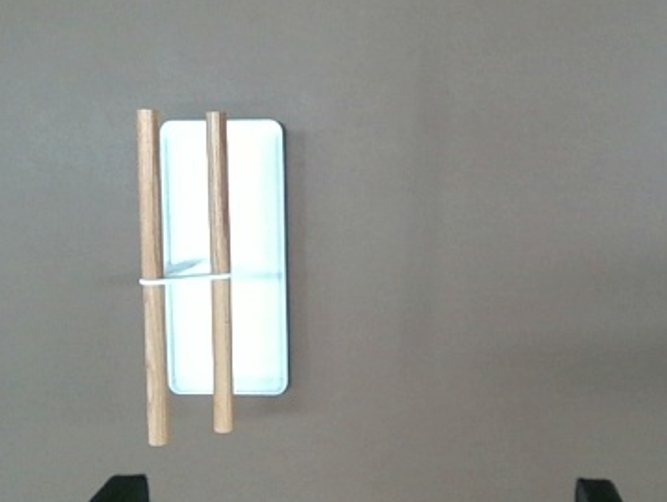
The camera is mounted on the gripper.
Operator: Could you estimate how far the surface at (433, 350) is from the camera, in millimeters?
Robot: 638 millimeters.
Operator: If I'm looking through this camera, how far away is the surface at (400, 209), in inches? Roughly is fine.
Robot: 25 inches.
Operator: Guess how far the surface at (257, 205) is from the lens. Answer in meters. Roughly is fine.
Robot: 0.64 meters.
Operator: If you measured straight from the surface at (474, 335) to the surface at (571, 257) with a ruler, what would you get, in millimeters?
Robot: 110 millimeters.
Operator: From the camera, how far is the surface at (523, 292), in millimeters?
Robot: 625 millimeters.
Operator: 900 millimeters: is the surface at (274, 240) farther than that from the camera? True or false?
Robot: False.
